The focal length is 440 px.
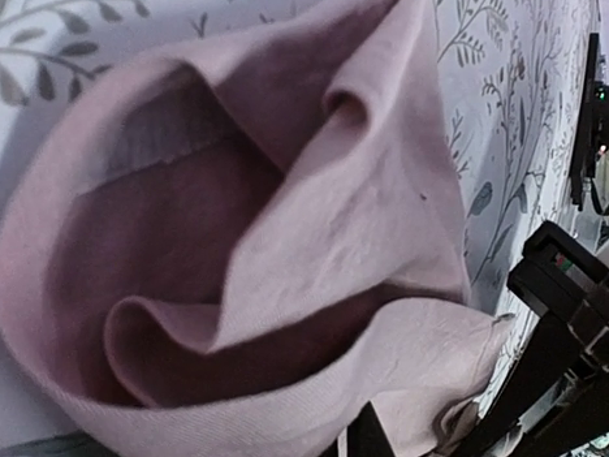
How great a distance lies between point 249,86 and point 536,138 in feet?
0.66

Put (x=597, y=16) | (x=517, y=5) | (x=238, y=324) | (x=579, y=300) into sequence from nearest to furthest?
(x=238, y=324), (x=579, y=300), (x=517, y=5), (x=597, y=16)

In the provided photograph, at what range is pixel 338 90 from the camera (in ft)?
0.24

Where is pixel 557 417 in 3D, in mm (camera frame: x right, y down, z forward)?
(87, 69, 129)

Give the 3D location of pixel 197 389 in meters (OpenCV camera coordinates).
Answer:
(-0.017, 0.026, 0.067)

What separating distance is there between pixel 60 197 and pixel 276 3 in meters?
0.05

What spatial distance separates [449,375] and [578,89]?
31.6 cm

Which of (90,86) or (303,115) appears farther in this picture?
(303,115)

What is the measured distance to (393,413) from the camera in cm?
12.4

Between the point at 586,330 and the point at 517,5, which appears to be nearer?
the point at 586,330

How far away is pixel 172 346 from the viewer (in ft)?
0.21

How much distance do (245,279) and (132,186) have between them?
0.02 m

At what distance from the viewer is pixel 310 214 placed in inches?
3.00

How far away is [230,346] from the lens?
2.81 inches

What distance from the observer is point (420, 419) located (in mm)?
137

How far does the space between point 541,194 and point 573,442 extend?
160 millimetres

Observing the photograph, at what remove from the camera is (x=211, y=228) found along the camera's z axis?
67 millimetres

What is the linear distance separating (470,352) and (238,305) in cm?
9.6

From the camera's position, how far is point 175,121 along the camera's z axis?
6.1 centimetres

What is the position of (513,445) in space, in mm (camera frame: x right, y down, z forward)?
(75, 83, 140)

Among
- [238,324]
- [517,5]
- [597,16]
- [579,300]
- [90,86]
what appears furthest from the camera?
[597,16]

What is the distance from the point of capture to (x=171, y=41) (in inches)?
2.20

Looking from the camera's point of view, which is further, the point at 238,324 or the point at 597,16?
the point at 597,16
